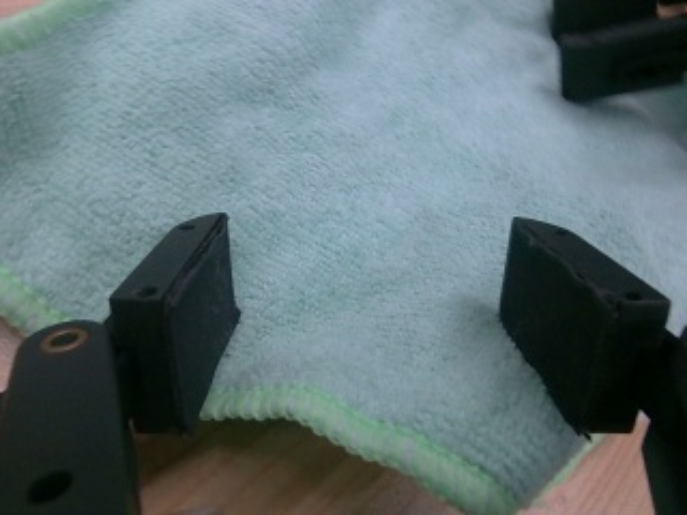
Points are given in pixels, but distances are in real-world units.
> Quick check: how far is the spot at 177,234 from the spot at 587,391? Answer in a sentence.
The distance from the spot at 177,234 to the spot at 587,391 is 7.6 cm.
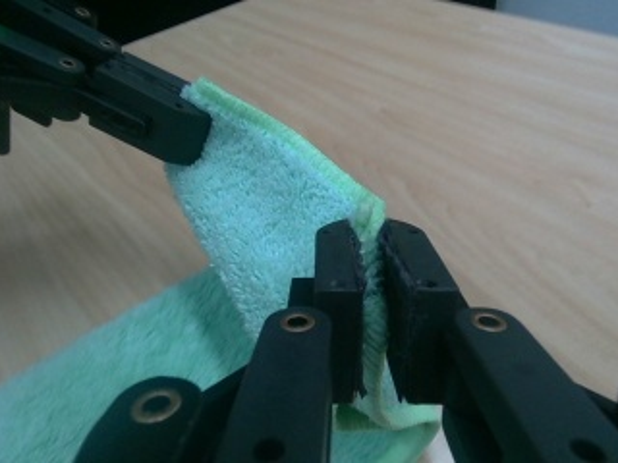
> Quick check: how far is the spot at 609,433 from the spot at 464,384? Answer in a sentence.
The distance from the spot at 609,433 to the spot at 464,384 is 2.4 cm.
